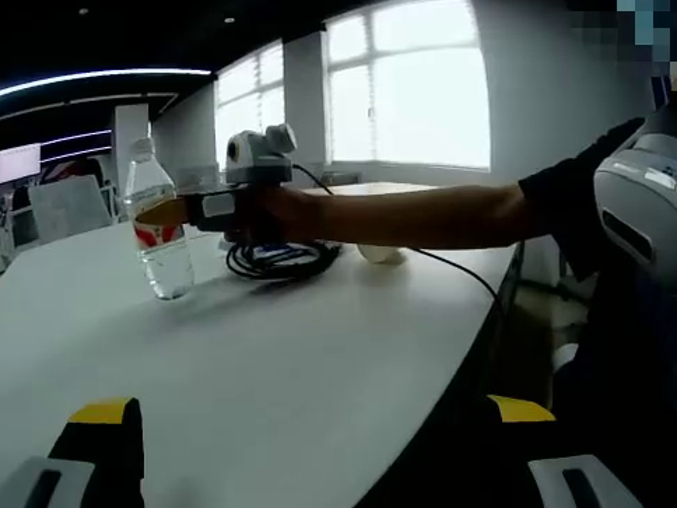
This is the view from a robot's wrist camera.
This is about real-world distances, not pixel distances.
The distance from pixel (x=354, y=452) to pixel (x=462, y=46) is 2.90 metres.
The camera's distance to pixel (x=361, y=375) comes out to 0.19 metres.
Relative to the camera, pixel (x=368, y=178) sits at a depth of 3.11 metres.
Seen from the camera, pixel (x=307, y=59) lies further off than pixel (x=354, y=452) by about 3.05 metres.
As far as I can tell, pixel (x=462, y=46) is 1.98 metres from the camera.
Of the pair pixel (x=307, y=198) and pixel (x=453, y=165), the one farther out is pixel (x=453, y=165).
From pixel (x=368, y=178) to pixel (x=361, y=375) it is 3.06 metres.
